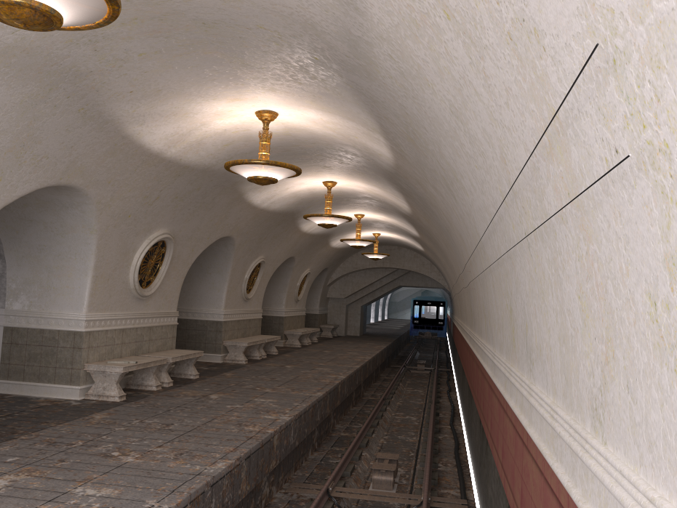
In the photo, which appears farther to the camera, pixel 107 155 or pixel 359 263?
pixel 359 263

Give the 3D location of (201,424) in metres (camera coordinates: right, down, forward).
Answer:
(-1.69, 2.11, 7.99)

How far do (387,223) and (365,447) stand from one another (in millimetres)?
8667

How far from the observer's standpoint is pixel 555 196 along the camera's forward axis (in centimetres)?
223

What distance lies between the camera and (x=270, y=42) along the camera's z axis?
5889mm

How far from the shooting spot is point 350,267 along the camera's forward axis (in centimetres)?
2754

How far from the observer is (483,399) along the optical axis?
725cm

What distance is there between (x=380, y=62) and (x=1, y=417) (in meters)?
6.30

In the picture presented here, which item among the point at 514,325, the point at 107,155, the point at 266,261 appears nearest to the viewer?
the point at 514,325

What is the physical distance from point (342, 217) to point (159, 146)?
4.83m

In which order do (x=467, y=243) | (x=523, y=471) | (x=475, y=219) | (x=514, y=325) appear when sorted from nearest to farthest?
(x=523, y=471), (x=514, y=325), (x=475, y=219), (x=467, y=243)

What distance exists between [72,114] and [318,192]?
25.4 ft

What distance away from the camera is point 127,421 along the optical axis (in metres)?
7.89

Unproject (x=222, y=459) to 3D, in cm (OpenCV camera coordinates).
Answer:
(-114, 202, 634)

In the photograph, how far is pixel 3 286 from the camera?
9.57 meters

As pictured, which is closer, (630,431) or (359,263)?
(630,431)

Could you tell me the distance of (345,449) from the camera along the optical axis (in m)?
11.1

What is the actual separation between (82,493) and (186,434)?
2314 millimetres

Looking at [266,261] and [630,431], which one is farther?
[266,261]

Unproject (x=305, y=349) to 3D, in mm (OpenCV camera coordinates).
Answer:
(-1044, 2996, 20143)

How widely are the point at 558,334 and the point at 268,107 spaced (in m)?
6.24

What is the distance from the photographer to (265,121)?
8.38 metres

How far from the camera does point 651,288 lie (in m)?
1.40
